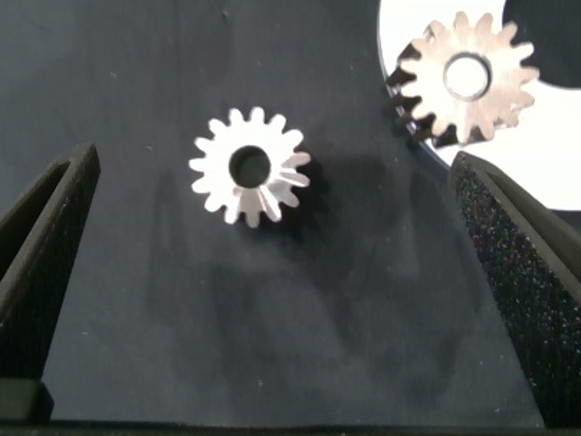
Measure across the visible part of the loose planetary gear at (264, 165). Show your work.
Physical size ≈ 3.9 cm
Endpoints: (201, 172), (310, 160)
Size in pixels = √((310 − 201)² + (172 − 160)²) = 110 px
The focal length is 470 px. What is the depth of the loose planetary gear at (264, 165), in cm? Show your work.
Depth = focal length × physical size / size in pixels = 470 × 3.9 / 110 = 16.7 cm
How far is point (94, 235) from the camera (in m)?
0.198
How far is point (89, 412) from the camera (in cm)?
19.8
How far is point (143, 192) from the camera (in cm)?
19.5
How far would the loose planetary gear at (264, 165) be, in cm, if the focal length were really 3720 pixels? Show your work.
Depth = focal length × physical size / size in pixels = 3720 × 3.9 / 110 = 131.9 cm
